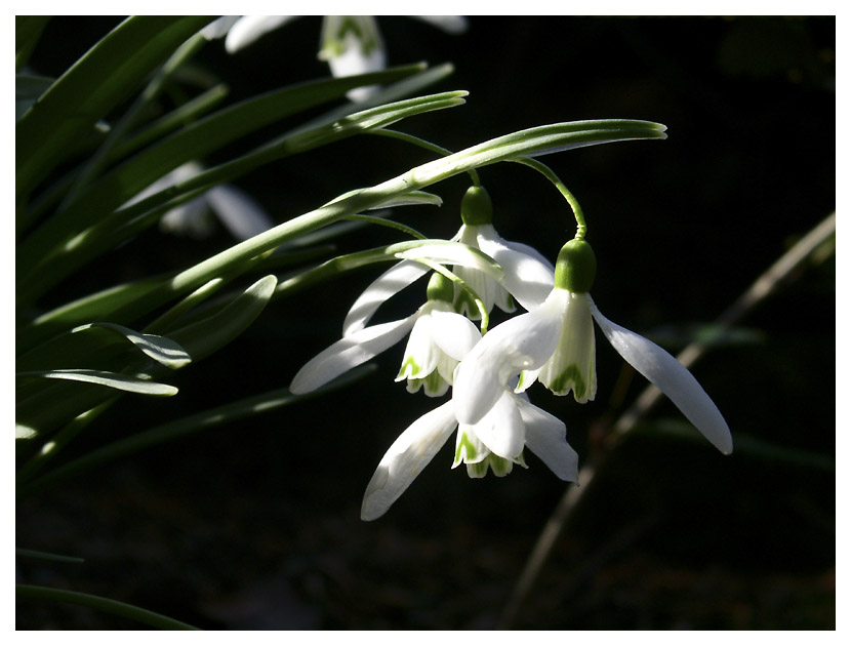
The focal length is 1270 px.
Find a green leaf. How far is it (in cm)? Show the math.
Pixel: (197, 184)
Endpoints: (22, 270), (461, 91)
Size in the image = sqrt((461 - 22)^2 + (270 - 91)^2) = 474 px
True size ≈ 8.7 cm
Depth = focal length * true size / size in the image = 1270 * 8.7 / 474 = 23.3 cm
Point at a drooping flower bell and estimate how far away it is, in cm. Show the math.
Pixel: (573, 354)
Endpoints: (485, 335), (717, 407)
Size in the image = sqrt((717 - 485)^2 + (407 - 335)^2) = 243 px
True size ≈ 3.5 cm
Depth = focal length * true size / size in the image = 1270 * 3.5 / 243 = 18.3 cm
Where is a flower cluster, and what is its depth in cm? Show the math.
Pixel: (496, 359)
Endpoints: (296, 374), (675, 359)
Size in the image = sqrt((675 - 296)^2 + (374 - 359)^2) = 379 px
True size ≈ 5.8 cm
Depth = focal length * true size / size in the image = 1270 * 5.8 / 379 = 19.4 cm
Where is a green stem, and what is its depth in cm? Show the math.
Pixel: (391, 192)
Endpoints: (114, 310), (657, 125)
Size in the image = sqrt((657 - 114)^2 + (310 - 125)^2) = 574 px
True size ≈ 8.7 cm
Depth = focal length * true size / size in the image = 1270 * 8.7 / 574 = 19.2 cm
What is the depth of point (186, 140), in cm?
24.0
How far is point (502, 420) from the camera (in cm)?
18.5
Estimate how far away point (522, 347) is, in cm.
18.0
